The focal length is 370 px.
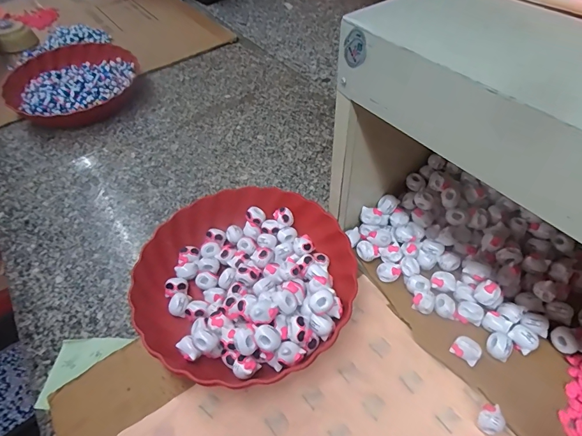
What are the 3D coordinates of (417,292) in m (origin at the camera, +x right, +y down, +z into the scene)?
(0.134, 0.079, 0.396)

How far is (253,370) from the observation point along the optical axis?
13.80 inches

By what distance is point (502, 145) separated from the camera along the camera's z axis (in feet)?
0.776

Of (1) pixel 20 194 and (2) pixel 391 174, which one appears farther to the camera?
(1) pixel 20 194

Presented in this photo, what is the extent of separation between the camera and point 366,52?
11.06 inches

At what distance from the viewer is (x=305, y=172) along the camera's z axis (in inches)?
22.98

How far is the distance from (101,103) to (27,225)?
25.6 centimetres

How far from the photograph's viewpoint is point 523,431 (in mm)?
336

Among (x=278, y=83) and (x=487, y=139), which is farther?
(x=278, y=83)

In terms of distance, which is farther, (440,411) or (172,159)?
(172,159)

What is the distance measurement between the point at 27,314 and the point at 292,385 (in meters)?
0.325

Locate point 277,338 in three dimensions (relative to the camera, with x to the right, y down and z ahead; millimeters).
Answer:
(-12, 113, 349)

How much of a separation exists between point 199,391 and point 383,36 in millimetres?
356

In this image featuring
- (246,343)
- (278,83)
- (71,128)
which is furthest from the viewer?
(278,83)

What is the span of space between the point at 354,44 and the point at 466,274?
0.274 meters

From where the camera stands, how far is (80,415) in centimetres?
36.4

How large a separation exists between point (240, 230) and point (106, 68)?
503 mm

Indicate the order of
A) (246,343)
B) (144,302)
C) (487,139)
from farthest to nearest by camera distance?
(144,302) → (246,343) → (487,139)

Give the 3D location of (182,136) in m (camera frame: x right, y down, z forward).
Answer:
(-0.190, -0.143, 0.652)

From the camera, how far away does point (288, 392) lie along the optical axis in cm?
37.1

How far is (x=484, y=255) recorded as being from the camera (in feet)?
1.397

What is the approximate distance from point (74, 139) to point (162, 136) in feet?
0.493

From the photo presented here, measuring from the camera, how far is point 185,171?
594 millimetres
